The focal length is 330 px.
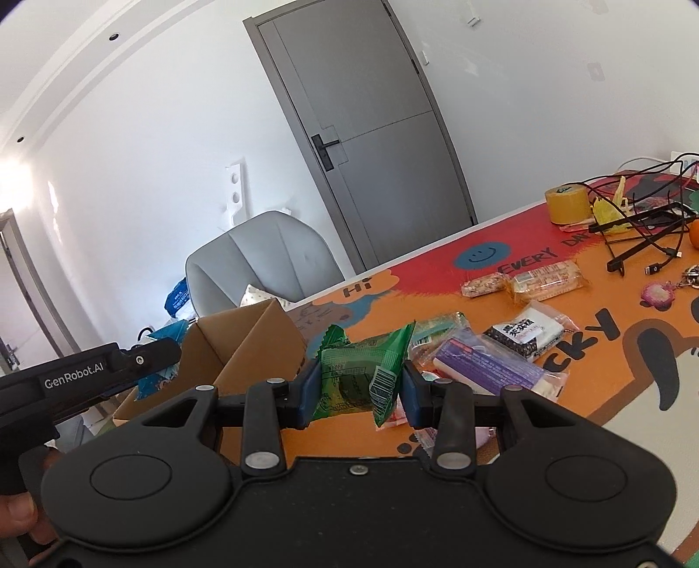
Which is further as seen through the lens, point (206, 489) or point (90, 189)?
point (90, 189)

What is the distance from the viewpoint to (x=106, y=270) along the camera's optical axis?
190.1cm

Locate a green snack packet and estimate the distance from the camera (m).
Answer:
(363,375), 0.122 m

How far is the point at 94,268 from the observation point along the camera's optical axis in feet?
6.18

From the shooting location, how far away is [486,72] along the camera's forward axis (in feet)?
3.40

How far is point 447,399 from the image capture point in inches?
3.37

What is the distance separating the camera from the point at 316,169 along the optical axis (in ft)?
5.94

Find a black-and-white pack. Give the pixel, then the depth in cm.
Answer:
(524, 330), 25.3 cm

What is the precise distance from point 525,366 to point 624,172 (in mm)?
667

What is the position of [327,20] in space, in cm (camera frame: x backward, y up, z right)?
(-145.9, 159.9, -18.8)

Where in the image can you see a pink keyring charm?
(660, 293)

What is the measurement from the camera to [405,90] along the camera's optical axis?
1674 millimetres

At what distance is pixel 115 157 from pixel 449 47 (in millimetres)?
2128

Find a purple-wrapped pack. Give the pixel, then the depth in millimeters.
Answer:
(489,365), 234 millimeters

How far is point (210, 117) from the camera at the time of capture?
1626mm

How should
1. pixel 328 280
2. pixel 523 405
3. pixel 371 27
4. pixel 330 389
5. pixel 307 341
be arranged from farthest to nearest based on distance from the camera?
pixel 371 27 → pixel 328 280 → pixel 307 341 → pixel 330 389 → pixel 523 405

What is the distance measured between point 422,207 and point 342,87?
884 millimetres

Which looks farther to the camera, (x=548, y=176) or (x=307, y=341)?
(x=548, y=176)

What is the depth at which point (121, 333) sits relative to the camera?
6.895ft

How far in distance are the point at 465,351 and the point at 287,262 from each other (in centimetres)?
84.3

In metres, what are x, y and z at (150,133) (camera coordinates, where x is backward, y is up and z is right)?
(-1.605, 0.985, -1.333)
